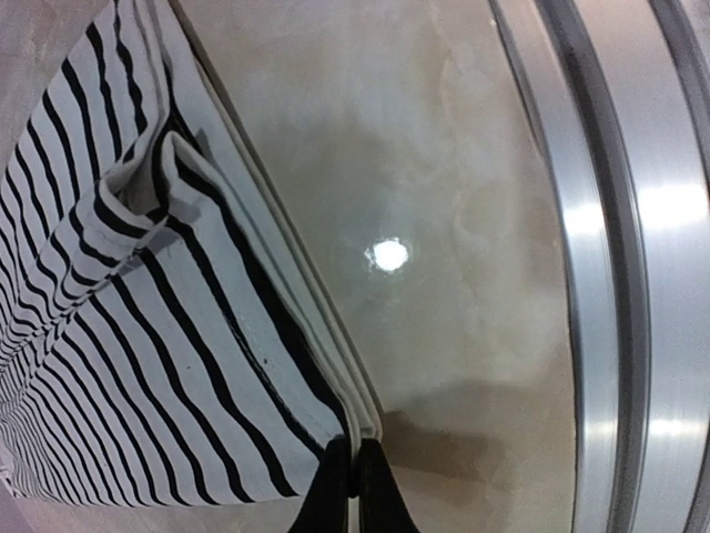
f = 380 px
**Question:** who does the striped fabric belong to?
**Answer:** i can't tell who owns it from the photo.

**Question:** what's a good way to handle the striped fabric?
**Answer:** hold it gently by the edge and lift slowly so it doesn't snag or bunch up.

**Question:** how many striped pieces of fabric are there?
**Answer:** just one

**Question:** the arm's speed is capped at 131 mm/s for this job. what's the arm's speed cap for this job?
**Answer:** it's capped at 131 mm/s.

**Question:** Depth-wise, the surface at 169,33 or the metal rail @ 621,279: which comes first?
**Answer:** metal rail @ 621,279

